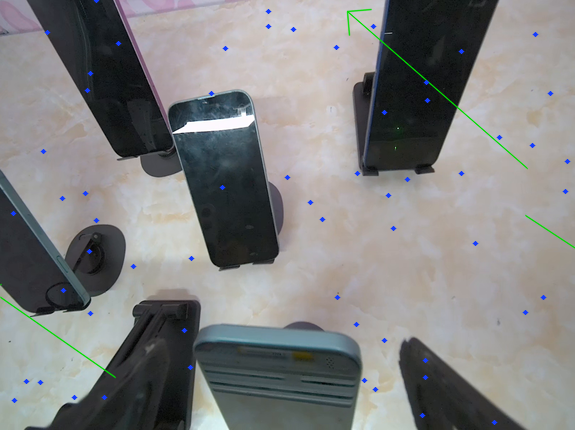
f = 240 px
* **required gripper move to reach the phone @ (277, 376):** 0.1 centimeters left / 1.8 centimeters down / 0.2 centimeters forward
